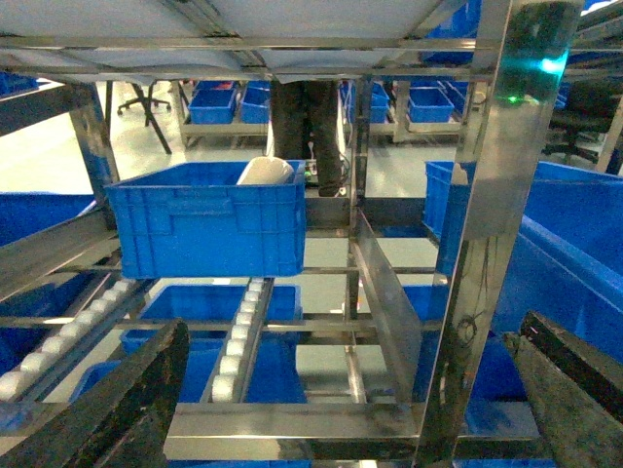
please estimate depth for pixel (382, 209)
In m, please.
1.034m
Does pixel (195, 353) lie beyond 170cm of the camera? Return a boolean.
False
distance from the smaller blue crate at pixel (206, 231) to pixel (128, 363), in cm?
58.2cm
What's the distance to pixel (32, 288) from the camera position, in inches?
28.8in
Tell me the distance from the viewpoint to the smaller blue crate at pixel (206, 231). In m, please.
0.642m
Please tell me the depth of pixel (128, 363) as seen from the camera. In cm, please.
8.0cm
